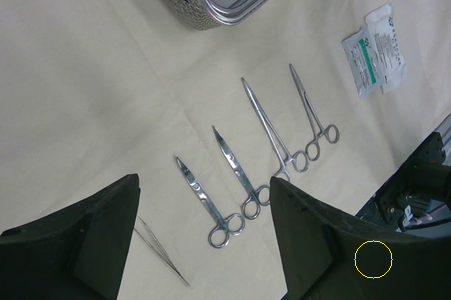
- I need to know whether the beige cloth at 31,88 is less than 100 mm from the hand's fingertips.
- no
